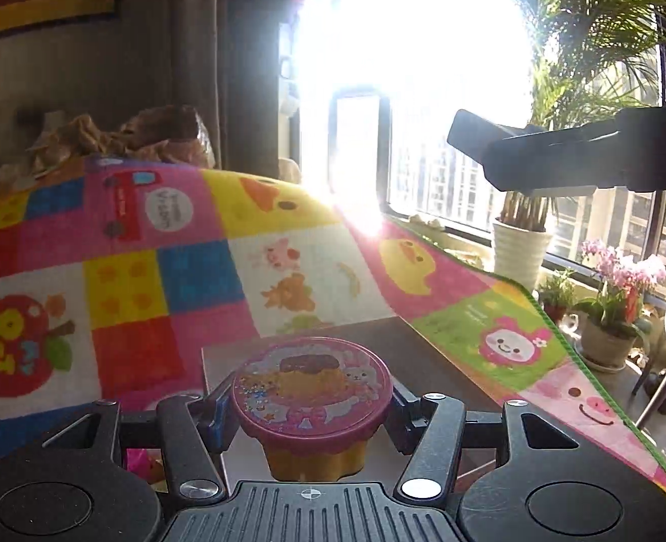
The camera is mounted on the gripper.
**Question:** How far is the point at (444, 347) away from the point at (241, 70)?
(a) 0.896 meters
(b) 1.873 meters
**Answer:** (a) 0.896 meters

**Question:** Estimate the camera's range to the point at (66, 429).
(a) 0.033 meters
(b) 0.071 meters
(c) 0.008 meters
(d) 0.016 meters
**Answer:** (b) 0.071 meters

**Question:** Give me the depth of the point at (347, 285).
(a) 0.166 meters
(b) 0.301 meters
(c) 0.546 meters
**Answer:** (c) 0.546 meters

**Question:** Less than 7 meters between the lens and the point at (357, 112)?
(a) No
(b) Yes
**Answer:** (b) Yes

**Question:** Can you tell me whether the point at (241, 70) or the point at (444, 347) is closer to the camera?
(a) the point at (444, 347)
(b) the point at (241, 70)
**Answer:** (a) the point at (444, 347)

